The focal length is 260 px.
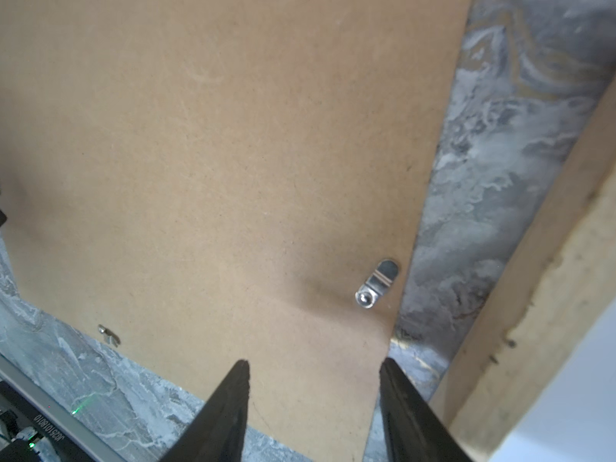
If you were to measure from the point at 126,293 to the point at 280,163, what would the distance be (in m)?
0.141

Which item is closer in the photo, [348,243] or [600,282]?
[600,282]

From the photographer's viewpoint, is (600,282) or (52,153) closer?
(600,282)

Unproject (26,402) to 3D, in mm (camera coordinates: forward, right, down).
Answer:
(294, -310, 178)

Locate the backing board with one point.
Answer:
(202, 160)

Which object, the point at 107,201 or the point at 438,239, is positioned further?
the point at 107,201

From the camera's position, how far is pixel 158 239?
0.145 meters

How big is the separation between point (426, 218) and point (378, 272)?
0.087 feet

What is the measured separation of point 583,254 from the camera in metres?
0.059

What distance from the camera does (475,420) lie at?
3.15 inches

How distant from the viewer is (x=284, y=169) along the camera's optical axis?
0.105 metres

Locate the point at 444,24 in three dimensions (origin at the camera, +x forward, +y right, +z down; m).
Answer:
(0.073, 0.040, -0.056)

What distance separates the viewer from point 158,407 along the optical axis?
0.196 m

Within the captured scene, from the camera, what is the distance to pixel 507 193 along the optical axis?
7.8 cm

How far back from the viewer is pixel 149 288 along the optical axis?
160 millimetres

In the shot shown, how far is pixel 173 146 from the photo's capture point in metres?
0.123

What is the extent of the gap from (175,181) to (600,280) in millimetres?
154

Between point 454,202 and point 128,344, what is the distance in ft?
0.725
